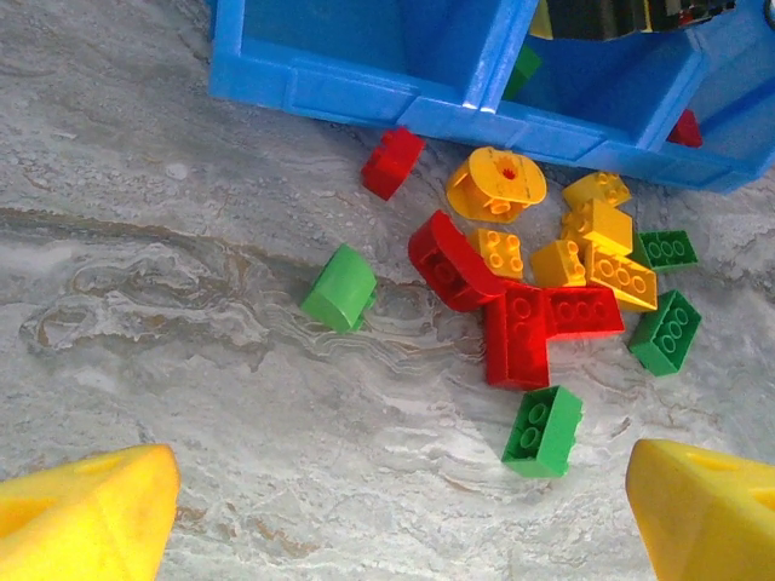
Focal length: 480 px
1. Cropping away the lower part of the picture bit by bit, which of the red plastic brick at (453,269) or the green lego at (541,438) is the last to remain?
the red plastic brick
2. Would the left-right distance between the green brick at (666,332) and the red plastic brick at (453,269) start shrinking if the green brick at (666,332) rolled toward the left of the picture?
yes
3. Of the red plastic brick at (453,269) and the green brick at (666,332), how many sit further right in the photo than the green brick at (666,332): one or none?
none
